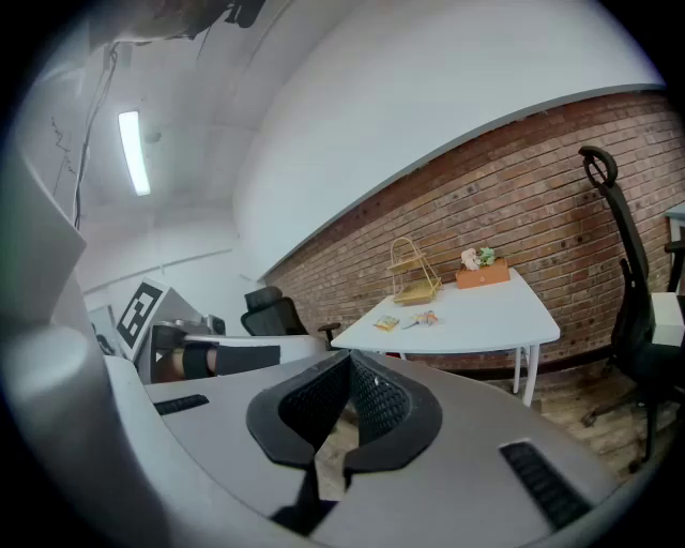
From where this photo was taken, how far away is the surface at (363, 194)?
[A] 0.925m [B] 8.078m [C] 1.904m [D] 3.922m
A
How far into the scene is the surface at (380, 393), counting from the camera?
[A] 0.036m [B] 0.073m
B
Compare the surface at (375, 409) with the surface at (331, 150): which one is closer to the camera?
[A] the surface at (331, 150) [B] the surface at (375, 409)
B
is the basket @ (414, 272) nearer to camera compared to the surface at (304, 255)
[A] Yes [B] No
A
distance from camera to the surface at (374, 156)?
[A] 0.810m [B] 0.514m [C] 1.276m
A
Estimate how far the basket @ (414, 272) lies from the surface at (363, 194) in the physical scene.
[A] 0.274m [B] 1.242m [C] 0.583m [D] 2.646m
C
